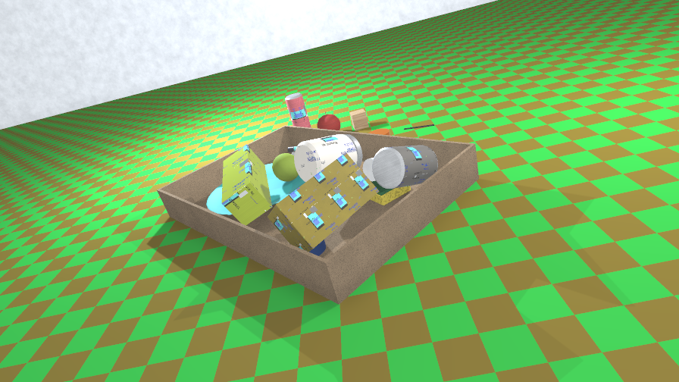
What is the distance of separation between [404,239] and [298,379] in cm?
28.1

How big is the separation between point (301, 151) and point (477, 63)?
107.2 centimetres

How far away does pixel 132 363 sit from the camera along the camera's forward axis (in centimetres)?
60.1

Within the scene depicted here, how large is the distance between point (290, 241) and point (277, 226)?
3.3cm

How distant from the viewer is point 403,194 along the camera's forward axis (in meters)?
0.839

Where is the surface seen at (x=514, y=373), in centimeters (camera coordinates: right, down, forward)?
(18.4, 19.2, 44.6)

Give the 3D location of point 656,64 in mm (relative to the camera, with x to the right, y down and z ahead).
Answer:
(861, -345, 1147)

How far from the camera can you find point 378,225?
63.8 cm

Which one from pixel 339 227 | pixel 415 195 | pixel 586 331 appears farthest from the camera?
pixel 339 227

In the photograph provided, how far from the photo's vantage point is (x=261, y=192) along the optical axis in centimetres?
83.2

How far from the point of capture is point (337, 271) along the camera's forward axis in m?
0.592

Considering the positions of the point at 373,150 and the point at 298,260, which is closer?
the point at 298,260

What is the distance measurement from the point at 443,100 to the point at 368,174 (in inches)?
24.19

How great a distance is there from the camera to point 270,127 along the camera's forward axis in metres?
1.514

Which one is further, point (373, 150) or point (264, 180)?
point (373, 150)

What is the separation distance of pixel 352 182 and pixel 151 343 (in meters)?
0.397

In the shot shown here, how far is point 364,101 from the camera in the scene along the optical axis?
151.5cm

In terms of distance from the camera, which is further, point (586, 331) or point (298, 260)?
point (298, 260)

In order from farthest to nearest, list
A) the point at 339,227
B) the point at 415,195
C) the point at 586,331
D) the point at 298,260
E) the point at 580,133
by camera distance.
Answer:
the point at 580,133, the point at 339,227, the point at 415,195, the point at 298,260, the point at 586,331

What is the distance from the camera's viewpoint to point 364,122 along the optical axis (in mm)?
1251

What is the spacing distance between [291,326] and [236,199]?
310mm

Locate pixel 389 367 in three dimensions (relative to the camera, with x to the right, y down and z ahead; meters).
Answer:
(0.058, 0.205, 0.490)

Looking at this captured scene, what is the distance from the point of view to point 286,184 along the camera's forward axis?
1.014 metres
